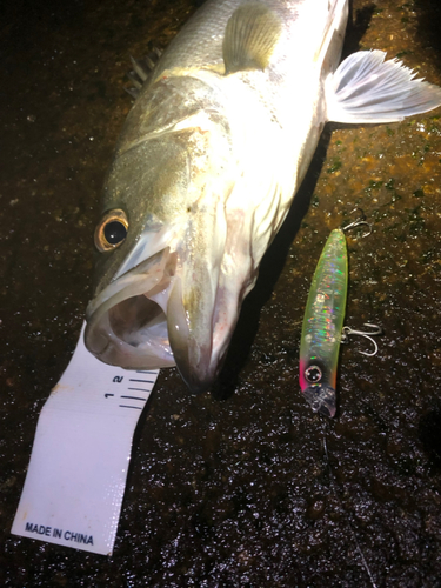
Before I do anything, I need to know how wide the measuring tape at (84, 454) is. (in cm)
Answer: around 5.8 cm
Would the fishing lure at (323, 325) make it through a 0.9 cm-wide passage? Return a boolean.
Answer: false
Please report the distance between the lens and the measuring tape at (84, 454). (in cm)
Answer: around 28.4 cm
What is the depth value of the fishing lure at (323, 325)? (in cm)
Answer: around 26.5 cm
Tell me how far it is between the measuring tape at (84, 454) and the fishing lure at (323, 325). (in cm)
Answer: around 16.3 cm
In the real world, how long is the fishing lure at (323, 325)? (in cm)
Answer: around 10.4 cm
